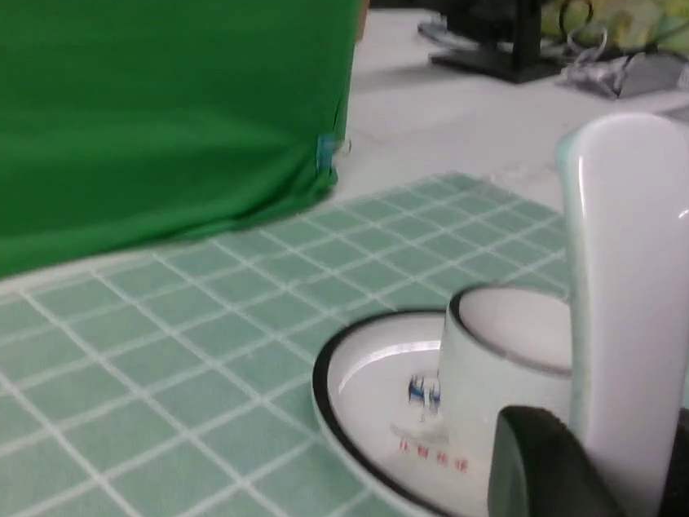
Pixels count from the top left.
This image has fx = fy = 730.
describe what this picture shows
A white cup with a dark rim sits on a black-rimmed white plate on a green and white checked cloth, with a tall smooth white object and dark gripper parts up close at the right and a bright green draped fabric behind.

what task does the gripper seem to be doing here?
It seems to be handling tableware around a cup and plate, though the exact step isn't clear.

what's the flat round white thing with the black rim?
a plate

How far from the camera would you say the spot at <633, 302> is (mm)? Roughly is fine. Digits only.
105

